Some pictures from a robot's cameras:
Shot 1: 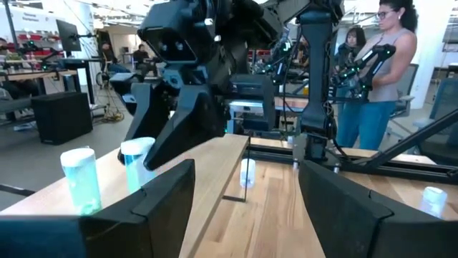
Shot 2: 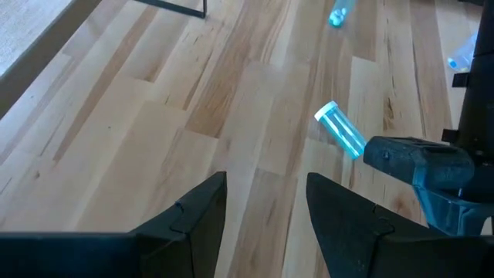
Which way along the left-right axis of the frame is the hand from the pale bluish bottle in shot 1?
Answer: right
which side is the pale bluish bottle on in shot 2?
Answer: right
